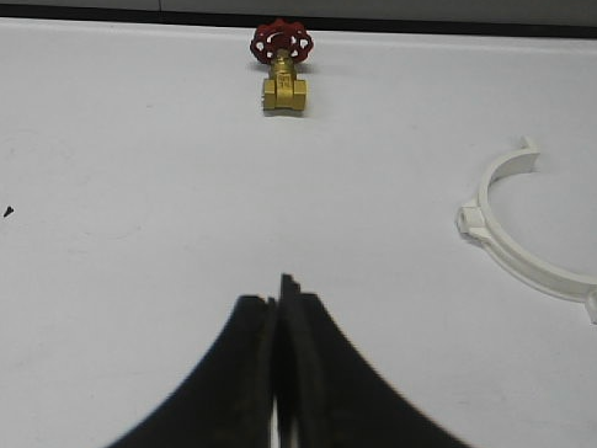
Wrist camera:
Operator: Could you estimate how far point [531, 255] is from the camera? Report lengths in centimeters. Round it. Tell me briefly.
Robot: In camera coordinates, point [531, 255] has a depth of 39cm.
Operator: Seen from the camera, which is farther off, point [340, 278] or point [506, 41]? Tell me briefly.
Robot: Of the two, point [340, 278] and point [506, 41], the farther is point [506, 41].
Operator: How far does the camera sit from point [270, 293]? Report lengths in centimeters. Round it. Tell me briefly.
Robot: Along the camera's viewing axis, point [270, 293] is 37cm out.
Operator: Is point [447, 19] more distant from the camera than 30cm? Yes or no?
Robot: Yes
